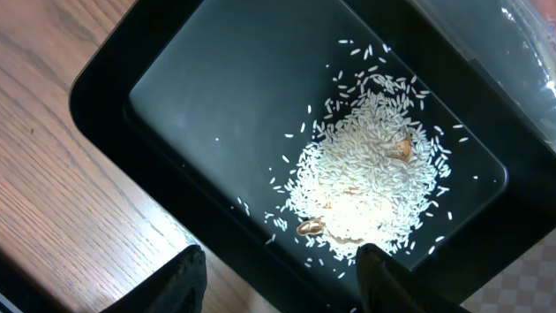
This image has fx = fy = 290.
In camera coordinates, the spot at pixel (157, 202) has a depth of 17.9 cm.
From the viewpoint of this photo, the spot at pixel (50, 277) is 24.6 cm away.
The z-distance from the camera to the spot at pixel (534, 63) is 18.6 cm.
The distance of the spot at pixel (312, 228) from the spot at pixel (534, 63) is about 18.5 cm.
